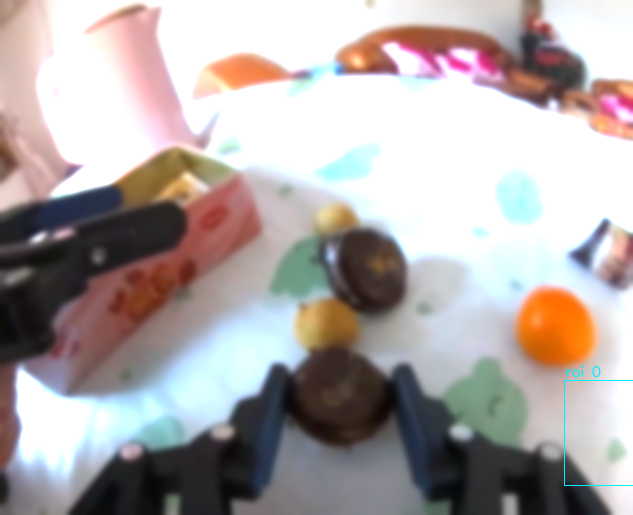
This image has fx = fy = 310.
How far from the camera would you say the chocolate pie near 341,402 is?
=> ~9.6 centimeters
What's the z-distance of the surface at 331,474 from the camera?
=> ~9.7 centimeters
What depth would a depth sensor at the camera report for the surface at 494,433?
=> ~9.4 centimeters
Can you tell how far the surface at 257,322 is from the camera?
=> ~15.8 centimeters
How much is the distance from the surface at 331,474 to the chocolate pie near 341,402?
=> ~3.3 centimeters
